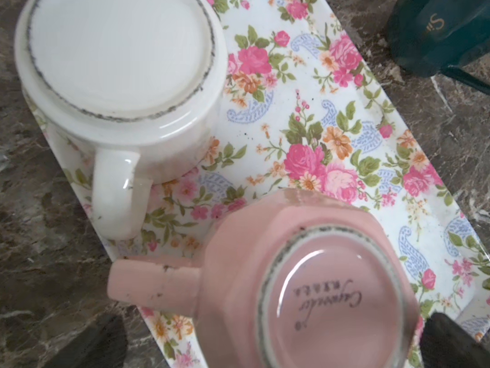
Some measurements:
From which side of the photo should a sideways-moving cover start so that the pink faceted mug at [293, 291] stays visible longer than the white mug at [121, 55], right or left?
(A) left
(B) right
A
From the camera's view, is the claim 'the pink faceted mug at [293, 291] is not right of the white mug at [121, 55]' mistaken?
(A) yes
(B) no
A
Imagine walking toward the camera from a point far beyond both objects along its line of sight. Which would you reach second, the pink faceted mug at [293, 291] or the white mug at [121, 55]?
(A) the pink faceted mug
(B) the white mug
A
